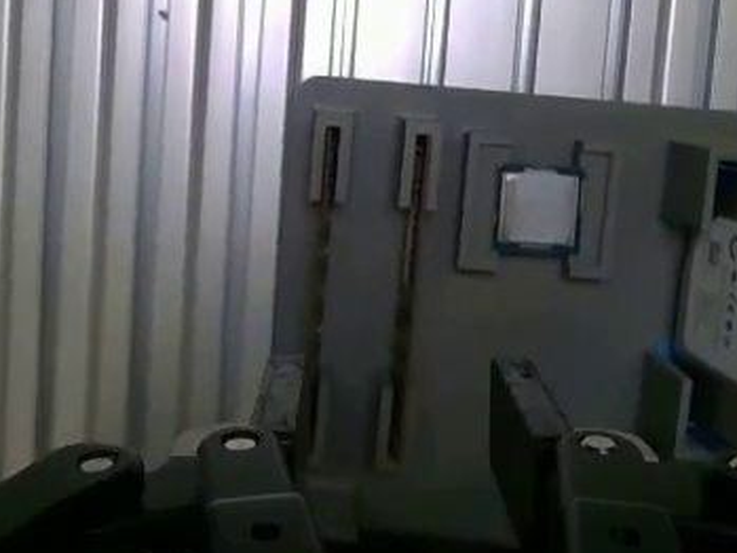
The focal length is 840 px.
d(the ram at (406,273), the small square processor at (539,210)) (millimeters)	61
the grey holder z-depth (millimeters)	358
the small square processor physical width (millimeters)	33
